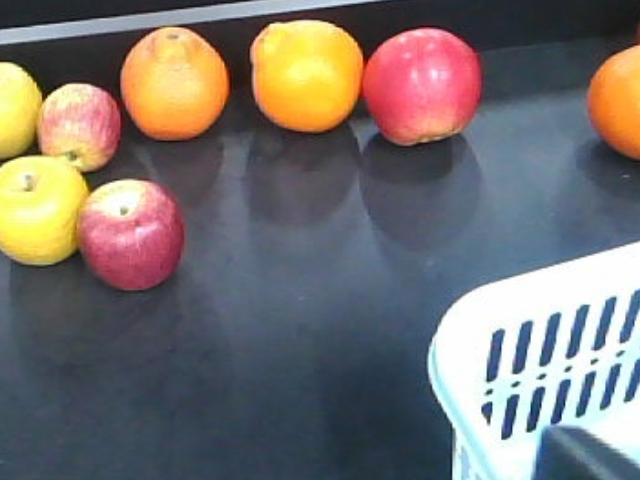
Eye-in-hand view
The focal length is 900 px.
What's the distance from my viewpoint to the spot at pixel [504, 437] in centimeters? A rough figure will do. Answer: 55 cm
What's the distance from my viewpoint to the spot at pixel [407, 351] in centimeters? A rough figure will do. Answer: 62 cm
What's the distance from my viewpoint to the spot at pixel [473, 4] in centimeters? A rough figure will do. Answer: 82 cm
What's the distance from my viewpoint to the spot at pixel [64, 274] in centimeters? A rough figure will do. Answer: 67 cm
